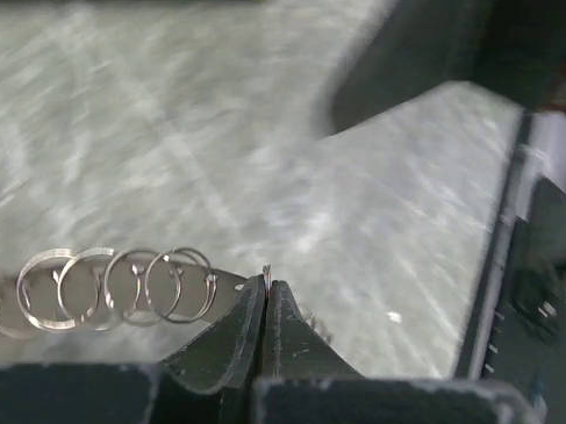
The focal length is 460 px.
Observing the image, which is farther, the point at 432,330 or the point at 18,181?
the point at 432,330

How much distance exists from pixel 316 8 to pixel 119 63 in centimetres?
24.1

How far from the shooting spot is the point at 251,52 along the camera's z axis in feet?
1.436

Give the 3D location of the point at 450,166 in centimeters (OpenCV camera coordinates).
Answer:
(18.5, -5.0, 50.2)

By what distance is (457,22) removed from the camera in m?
0.168

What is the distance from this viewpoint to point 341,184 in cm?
42.1

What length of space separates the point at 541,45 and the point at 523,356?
14.32 inches

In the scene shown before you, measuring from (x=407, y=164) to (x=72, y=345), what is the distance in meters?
0.350

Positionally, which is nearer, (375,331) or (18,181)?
(18,181)

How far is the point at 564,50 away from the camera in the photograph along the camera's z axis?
0.522ft

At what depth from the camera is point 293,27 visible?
479 millimetres

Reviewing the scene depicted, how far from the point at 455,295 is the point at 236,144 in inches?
9.78

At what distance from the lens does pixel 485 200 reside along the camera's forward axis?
1.664ft

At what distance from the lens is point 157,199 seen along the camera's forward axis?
1.102 feet

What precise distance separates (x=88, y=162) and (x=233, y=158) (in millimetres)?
111

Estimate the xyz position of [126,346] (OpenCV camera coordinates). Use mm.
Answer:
(-100, 86, 285)

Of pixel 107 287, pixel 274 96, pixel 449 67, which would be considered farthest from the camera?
pixel 274 96

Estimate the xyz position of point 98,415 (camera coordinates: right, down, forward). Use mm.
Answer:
(-13, 14, 31)

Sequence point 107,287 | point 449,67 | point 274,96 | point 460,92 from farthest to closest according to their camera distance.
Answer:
1. point 460,92
2. point 274,96
3. point 107,287
4. point 449,67

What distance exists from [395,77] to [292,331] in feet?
0.348

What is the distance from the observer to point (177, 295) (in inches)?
12.27

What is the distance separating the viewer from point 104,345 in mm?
280
